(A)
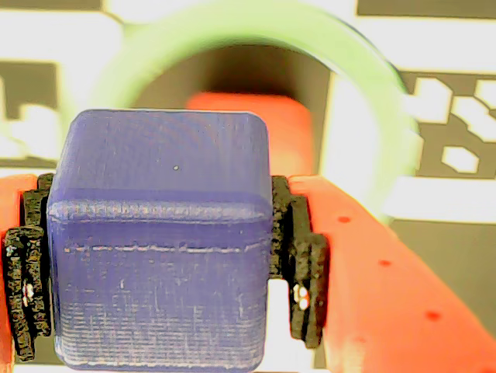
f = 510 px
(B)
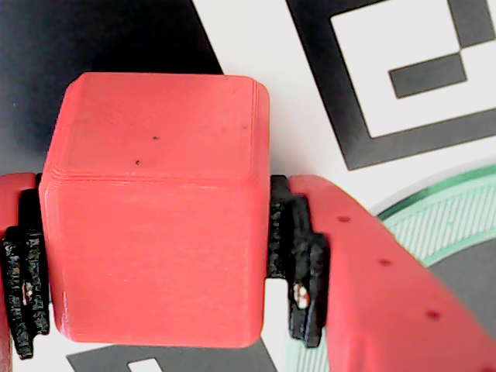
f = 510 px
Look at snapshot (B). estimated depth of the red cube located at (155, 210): 0.102 m
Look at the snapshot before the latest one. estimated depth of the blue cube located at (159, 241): 0.100 m
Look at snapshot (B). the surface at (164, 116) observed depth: 0.111 m
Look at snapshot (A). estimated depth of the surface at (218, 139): 0.115 m
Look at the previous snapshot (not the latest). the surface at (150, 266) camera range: 0.101 m
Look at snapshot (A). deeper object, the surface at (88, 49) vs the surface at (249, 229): The surface at (88, 49)
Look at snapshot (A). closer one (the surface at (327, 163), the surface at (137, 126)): The surface at (137, 126)
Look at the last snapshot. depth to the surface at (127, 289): 0.109 m
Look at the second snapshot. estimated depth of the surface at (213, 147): 0.106 m
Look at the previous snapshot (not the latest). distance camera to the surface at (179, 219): 0.099 m
